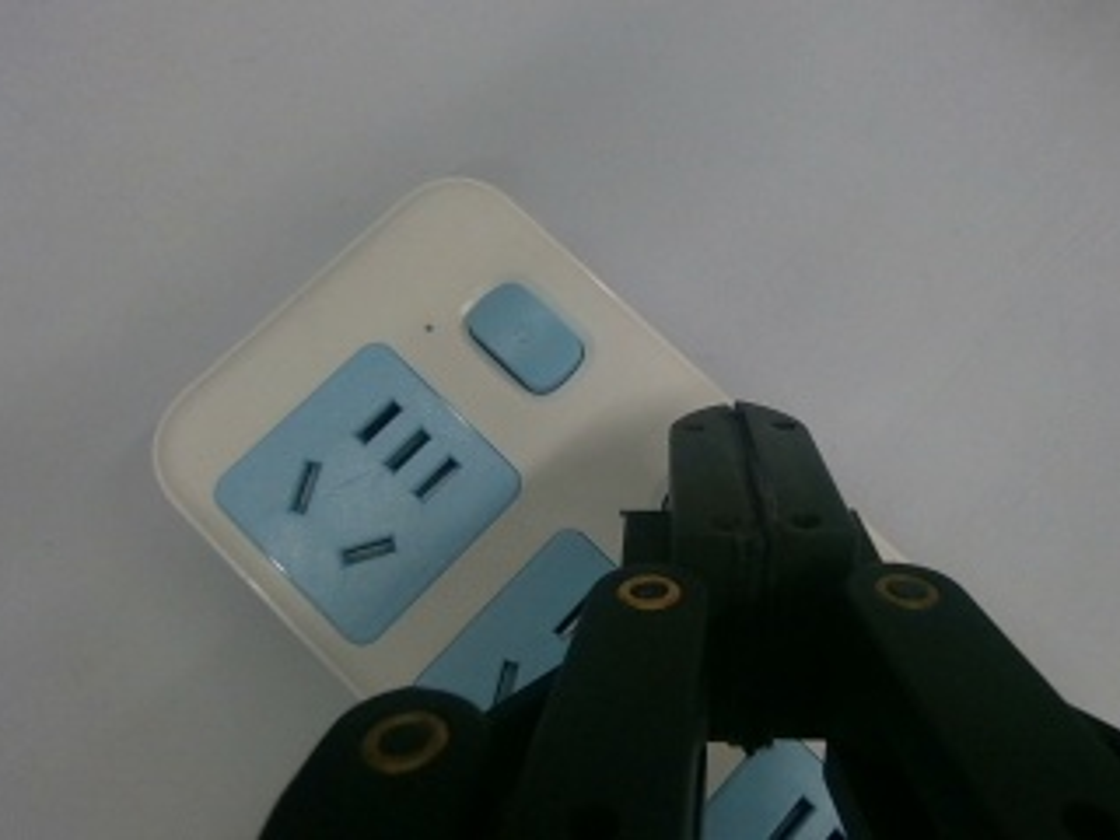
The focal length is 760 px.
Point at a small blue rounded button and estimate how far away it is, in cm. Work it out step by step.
Position in the image: (526, 337)
Edge pixels: (483, 294), (569, 380)
Apparent size = sqrt((569 - 483)^2 + (380 - 294)^2) = 122 px
Real size ≈ 2.0 cm
Distance from the camera = focal length * real size / apparent size = 760 * 2.0 / 122 = 12.5 cm
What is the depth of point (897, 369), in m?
0.154
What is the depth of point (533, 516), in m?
0.115
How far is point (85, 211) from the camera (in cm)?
15.1
